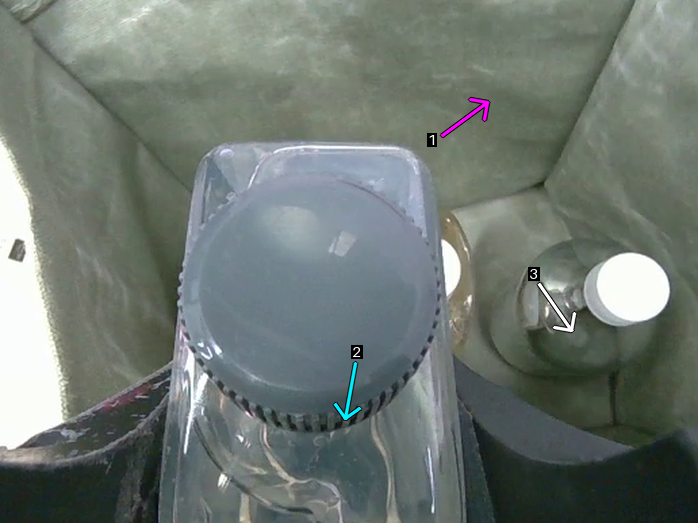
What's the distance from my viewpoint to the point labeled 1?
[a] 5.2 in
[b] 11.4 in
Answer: [b] 11.4 in
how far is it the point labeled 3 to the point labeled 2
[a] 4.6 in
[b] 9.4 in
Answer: [b] 9.4 in
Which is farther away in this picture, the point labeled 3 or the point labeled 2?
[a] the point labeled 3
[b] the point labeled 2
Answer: [a] the point labeled 3
